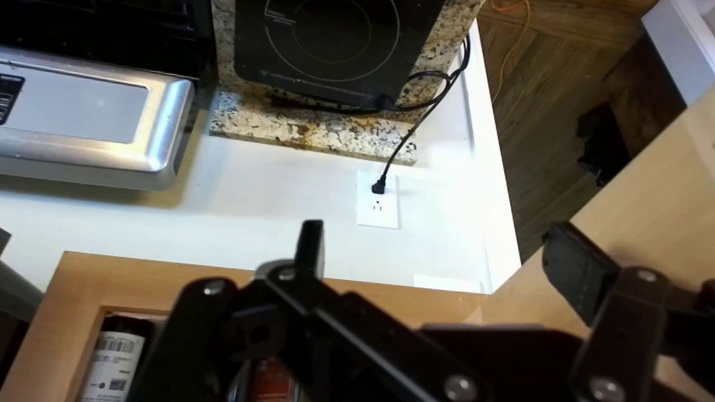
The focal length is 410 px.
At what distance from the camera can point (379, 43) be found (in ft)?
2.138

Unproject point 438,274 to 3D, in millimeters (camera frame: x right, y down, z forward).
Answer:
(143, 132, 744)

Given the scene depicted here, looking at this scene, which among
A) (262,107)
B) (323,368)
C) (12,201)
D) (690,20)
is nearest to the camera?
(323,368)

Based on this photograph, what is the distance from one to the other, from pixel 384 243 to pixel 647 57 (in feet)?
5.534

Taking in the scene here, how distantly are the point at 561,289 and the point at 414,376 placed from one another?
0.099 meters

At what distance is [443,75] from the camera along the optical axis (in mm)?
784

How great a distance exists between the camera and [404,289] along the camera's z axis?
1.239 ft

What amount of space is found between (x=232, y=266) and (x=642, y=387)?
2.158 ft

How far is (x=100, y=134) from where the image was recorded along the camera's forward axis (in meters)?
0.579

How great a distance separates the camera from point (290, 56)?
0.673 meters

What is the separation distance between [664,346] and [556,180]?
2817mm

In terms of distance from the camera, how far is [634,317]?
9.1cm

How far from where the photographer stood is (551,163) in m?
2.508

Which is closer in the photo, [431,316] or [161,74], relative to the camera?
[431,316]

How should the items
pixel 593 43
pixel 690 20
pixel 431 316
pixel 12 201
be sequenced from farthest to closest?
1. pixel 593 43
2. pixel 690 20
3. pixel 12 201
4. pixel 431 316

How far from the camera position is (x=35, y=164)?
56.7cm

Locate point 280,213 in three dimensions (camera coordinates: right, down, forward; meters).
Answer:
(-0.143, 0.020, 0.734)

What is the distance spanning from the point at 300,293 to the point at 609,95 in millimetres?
2289

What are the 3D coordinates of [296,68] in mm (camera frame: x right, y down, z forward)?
(-108, -227, 695)

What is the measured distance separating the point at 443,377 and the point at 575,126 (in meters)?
2.496

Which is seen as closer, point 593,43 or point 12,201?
point 12,201

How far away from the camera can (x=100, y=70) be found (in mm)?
624

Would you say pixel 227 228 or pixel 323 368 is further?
pixel 227 228
